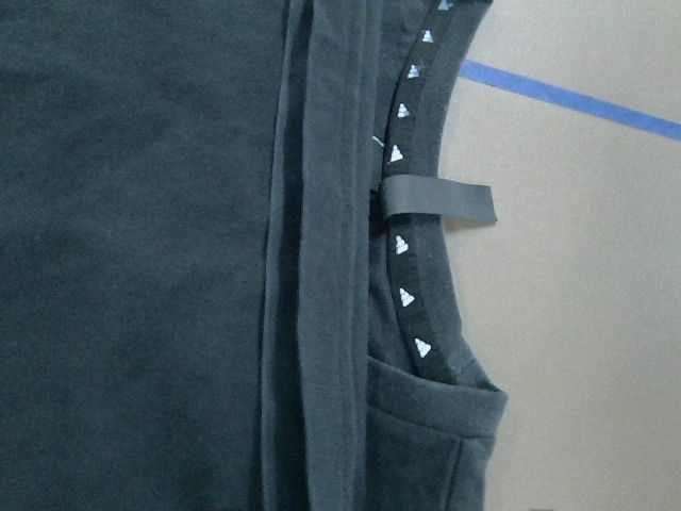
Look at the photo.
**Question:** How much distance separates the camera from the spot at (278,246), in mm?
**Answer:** 167 mm

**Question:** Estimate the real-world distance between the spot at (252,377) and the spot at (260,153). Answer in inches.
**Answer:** 3.0 in

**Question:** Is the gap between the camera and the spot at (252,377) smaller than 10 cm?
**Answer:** no

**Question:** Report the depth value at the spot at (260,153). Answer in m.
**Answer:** 0.174 m

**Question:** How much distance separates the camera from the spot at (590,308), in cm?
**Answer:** 21.0 cm

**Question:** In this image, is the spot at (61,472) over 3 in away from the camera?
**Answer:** yes

